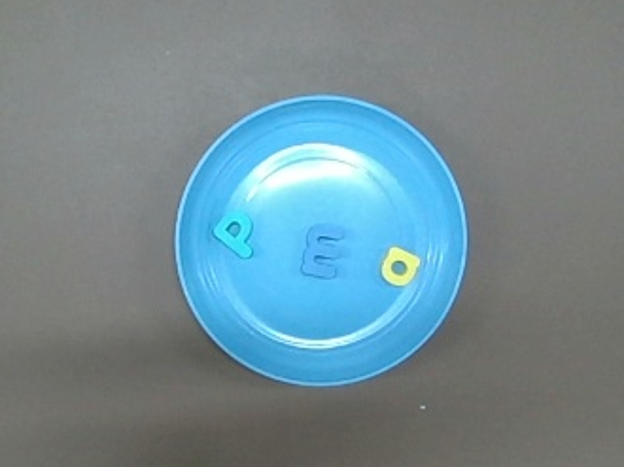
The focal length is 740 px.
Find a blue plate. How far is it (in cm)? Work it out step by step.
Position in the image: (322, 227)
Edges: (176, 241), (466, 241)
Apparent span = 466 - 176 = 290 px
True span ≈ 19.8 cm
Distance from the camera = focal length × true span / apparent span = 740 × 19.8 / 290 = 50.5 cm
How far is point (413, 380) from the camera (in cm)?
53.5
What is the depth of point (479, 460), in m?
0.542
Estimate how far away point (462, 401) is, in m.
0.537
